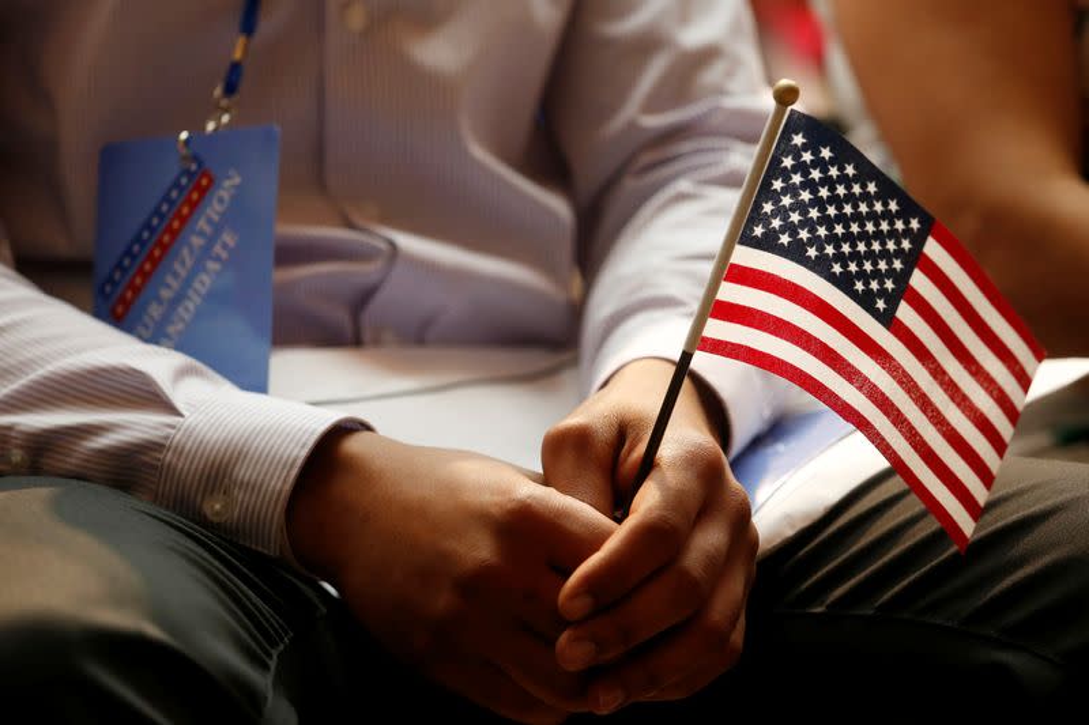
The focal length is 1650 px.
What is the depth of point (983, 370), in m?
0.704
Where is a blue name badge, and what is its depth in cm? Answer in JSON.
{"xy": [192, 246], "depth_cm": 79.2}
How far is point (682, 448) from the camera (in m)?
0.653
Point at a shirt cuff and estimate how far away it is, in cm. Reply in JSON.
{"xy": [242, 465], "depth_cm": 67.7}
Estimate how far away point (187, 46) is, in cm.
82.6
